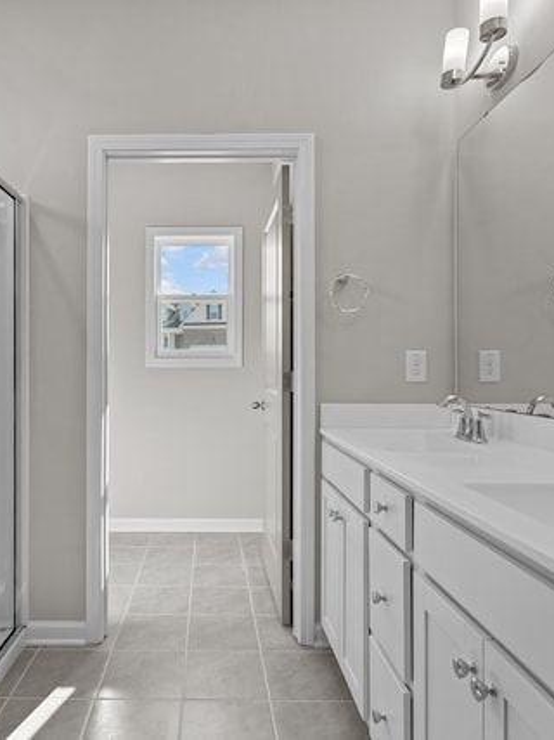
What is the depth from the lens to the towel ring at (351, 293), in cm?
245.3
